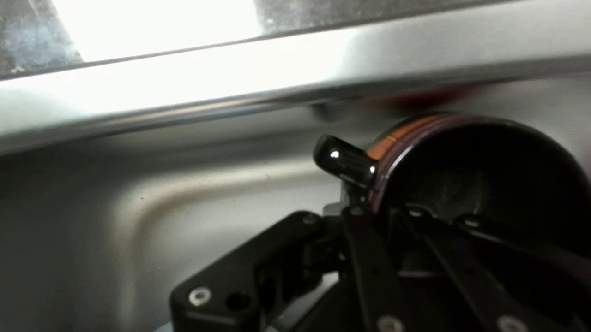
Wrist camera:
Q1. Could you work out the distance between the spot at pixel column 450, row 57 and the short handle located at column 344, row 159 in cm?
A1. 5.7

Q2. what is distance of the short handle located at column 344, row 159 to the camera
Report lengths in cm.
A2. 14.8

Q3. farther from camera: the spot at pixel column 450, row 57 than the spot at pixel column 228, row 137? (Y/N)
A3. N.

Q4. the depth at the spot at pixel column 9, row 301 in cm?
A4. 21.8

